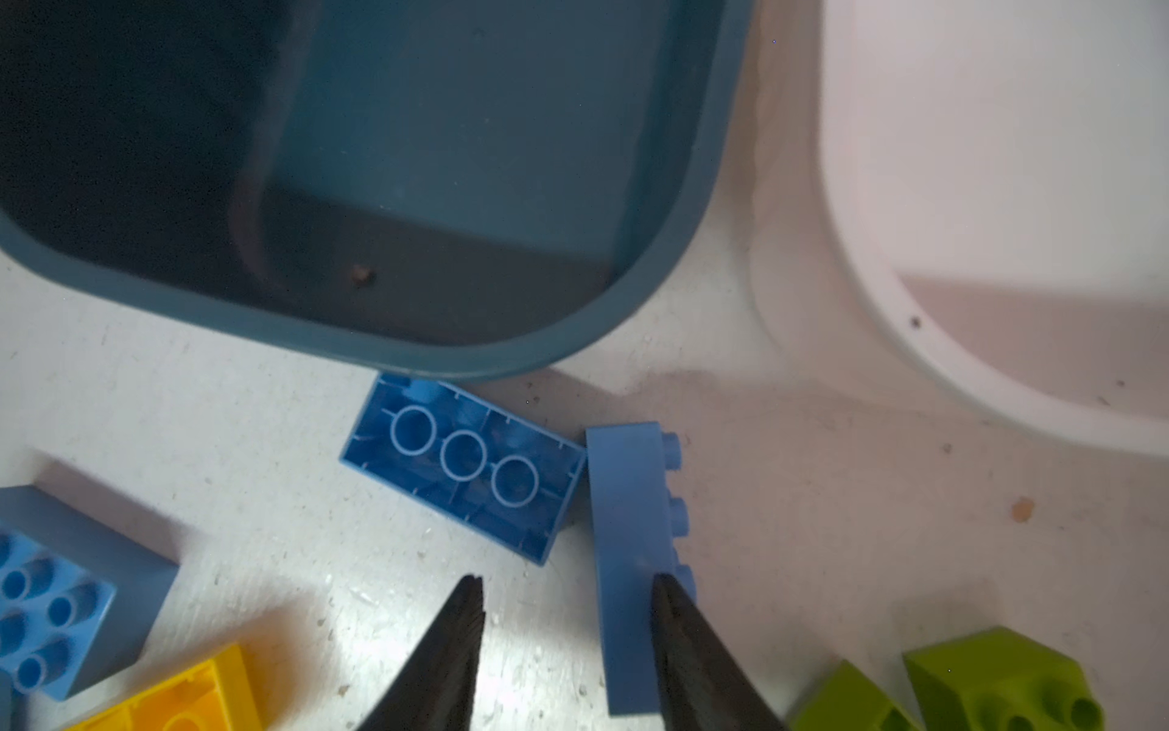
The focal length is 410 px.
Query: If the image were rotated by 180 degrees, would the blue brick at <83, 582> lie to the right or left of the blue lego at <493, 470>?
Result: right
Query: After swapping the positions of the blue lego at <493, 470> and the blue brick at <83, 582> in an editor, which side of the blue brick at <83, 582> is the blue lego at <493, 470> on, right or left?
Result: left
